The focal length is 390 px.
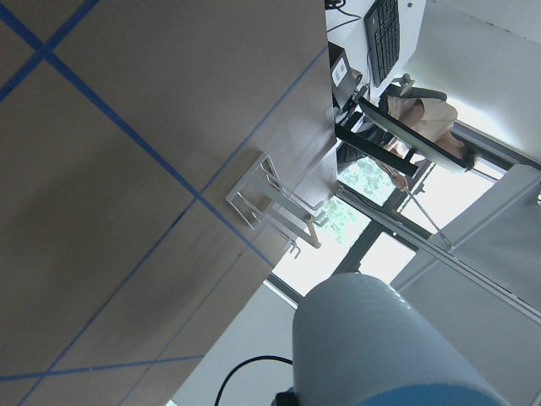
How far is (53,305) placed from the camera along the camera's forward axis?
1.861 ft

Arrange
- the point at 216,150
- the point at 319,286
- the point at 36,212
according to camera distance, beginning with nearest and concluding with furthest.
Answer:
the point at 319,286, the point at 36,212, the point at 216,150

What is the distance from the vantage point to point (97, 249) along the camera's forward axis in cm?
57.7

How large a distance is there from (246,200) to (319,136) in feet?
0.97

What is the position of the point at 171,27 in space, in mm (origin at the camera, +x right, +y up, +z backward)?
(-116, 207, -457)

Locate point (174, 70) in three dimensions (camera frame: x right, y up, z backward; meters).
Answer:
(-0.122, 0.171, -0.499)

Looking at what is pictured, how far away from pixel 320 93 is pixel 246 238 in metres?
0.41

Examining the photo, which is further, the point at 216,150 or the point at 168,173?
the point at 216,150

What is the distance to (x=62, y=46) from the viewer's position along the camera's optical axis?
1.207 ft

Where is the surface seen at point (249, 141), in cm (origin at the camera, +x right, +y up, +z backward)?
(-4.1, 12.3, -75.9)

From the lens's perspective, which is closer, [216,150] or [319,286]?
[319,286]

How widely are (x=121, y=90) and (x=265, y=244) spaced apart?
79.1 centimetres

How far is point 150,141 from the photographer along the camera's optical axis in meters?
0.54

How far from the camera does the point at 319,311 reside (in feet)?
0.47

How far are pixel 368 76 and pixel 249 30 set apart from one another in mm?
911

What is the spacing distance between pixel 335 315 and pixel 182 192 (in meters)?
0.56

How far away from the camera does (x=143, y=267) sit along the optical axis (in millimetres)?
707

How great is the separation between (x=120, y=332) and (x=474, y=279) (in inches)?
44.13

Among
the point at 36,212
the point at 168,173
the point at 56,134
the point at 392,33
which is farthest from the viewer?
the point at 392,33

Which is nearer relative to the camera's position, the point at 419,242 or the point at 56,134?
the point at 56,134

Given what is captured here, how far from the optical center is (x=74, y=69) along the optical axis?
1.282 ft

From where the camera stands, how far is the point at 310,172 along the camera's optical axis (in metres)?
1.15

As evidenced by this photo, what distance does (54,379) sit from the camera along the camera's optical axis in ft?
2.23
